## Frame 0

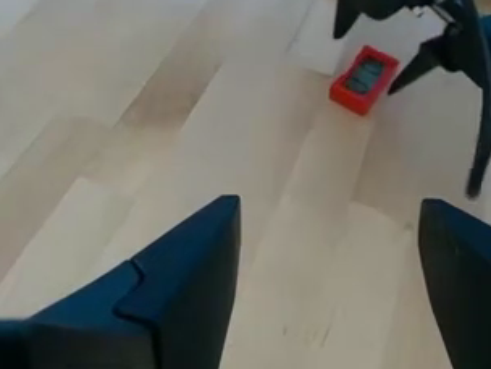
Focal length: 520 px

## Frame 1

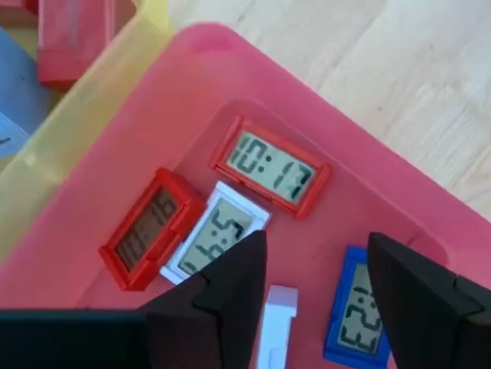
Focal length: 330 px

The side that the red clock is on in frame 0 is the right.
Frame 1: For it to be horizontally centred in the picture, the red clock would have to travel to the right.
